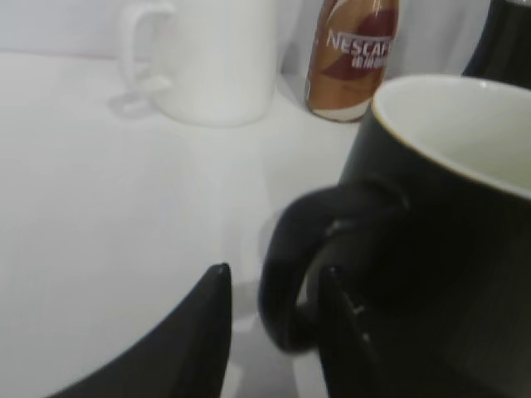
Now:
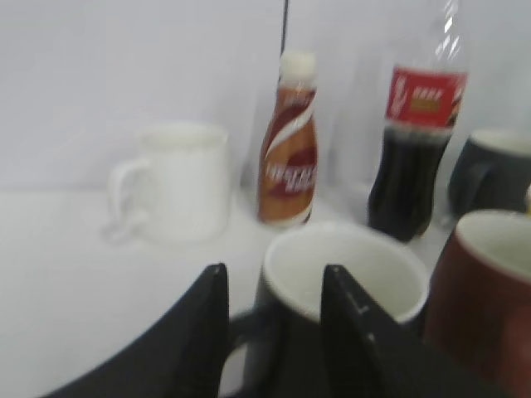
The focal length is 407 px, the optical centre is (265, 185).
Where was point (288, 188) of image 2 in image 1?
[355, 64]
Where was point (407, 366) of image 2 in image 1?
on the gripper
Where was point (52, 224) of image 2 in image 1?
[47, 89]
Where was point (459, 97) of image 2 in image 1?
out of view
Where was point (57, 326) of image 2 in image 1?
[46, 204]
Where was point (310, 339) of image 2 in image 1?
[477, 235]
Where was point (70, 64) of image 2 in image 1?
out of view
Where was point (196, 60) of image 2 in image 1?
out of view
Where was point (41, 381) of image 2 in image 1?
[17, 271]
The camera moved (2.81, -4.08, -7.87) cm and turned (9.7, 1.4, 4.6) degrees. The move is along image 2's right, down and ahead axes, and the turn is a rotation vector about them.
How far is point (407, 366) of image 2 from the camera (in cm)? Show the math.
Same point in image 1: it moves with the camera, so can't triangulate
Depth ≈ 7.0 cm
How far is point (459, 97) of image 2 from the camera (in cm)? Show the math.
Same point in image 1: out of view, so can't triangulate
Depth ≈ 33.5 cm
